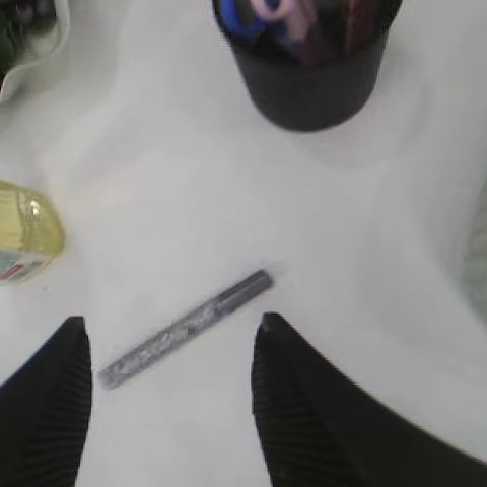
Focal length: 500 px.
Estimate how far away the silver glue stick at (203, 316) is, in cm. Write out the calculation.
Physical span ≈ 12.9 cm
Edges: (101, 384), (270, 273)
Span in pixels = √((270 - 101)² + (384 - 273)²) = 202 px
Depth = focal length × physical span / span in pixels = 500 × 12.9 / 202 = 31.9 cm
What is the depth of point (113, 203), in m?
0.34
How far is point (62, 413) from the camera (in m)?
0.09
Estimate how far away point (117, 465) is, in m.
0.32
